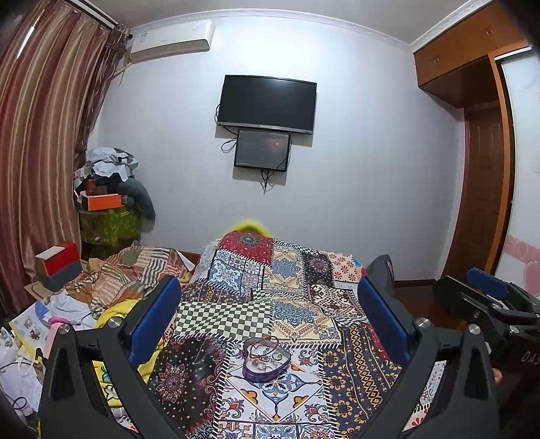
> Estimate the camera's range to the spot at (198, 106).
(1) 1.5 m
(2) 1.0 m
1
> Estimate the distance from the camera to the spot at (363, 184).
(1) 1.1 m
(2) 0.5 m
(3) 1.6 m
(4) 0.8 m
3
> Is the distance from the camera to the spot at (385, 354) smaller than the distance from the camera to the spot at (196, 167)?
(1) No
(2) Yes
2
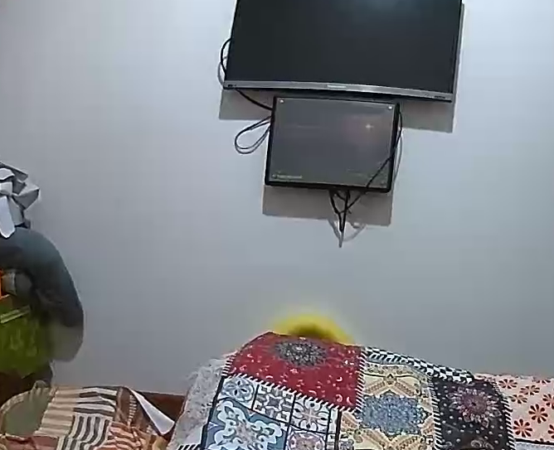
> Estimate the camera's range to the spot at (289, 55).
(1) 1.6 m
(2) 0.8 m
1
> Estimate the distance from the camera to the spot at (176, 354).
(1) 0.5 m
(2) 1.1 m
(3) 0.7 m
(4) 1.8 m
4
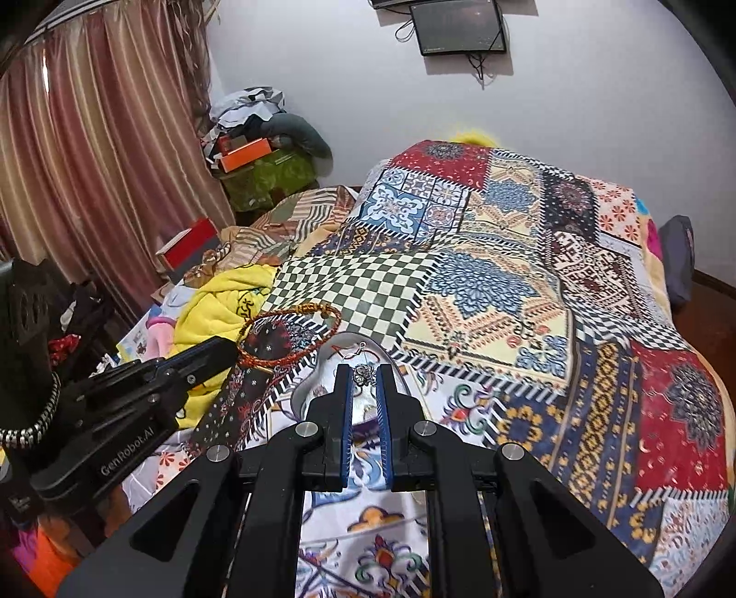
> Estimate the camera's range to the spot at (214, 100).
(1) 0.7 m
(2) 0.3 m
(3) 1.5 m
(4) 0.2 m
3
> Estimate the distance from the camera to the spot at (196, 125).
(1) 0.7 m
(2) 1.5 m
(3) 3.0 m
2
